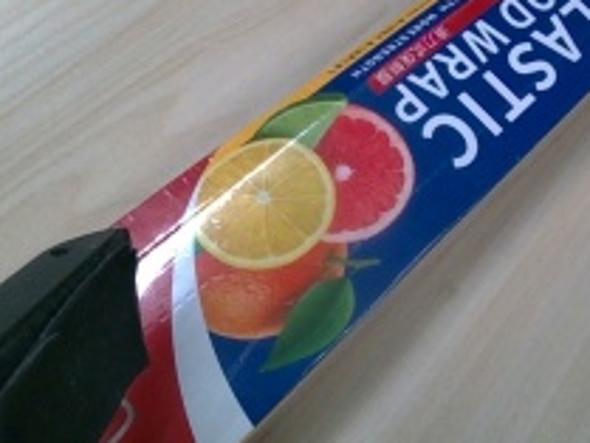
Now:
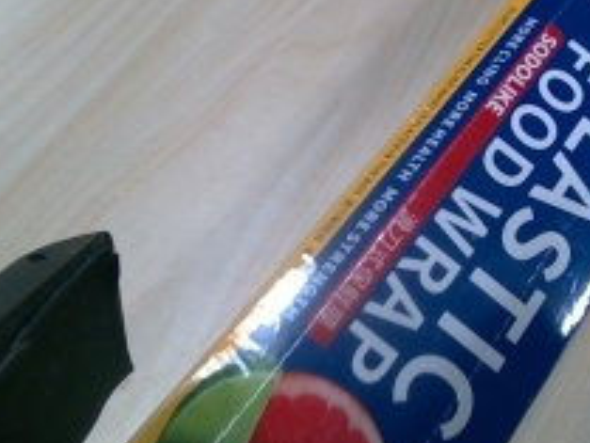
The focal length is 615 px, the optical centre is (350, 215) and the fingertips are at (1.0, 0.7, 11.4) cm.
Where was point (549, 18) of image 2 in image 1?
out of view
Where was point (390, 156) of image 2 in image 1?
out of view
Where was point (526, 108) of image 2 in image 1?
out of view
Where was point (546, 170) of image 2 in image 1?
[544, 23]
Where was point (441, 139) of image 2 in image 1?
out of view
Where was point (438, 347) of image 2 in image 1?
[457, 111]
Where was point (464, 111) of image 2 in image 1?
out of view
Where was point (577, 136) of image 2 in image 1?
[569, 8]
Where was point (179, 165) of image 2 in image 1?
[254, 35]
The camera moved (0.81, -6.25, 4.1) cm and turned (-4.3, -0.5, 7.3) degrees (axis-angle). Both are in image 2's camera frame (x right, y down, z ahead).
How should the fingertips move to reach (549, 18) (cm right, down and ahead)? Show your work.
Same point in image 1: out of view, so can't triangulate
Depth by eye ≈ 13.4 cm
Right of the camera = (x - centre x) · depth / focal length = (549 - 350) · 13.4 / 615 = 4.3 cm
Down from the camera = (y - centre y) · depth / focal length = (18 - 215) · 13.4 / 615 = -4.3 cm
Offset = (right, down, depth) - fingertips = (4.3, -4.3, 13.4) - (1.0, 0.7, 11.4) = (3.3, -5.0, 2.0) cm
Between the fingers? no
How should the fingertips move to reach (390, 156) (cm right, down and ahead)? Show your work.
Same point in image 1: out of view, so can't triangulate
Depth by eye ≈ 12.1 cm
Right of the camera = (x - centre x) · depth / focal length = (390 - 350) · 12.1 / 615 = 0.8 cm
Down from the camera = (y - centre y) · depth / focal length = (156 - 215) · 12.1 / 615 = -1.2 cm
Offset = (right, down, depth) - fingertips = (0.8, -1.2, 12.1) - (1.0, 0.7, 11.4) = (-0.2, -1.9, 0.7) cm
Between the fingers? maybe
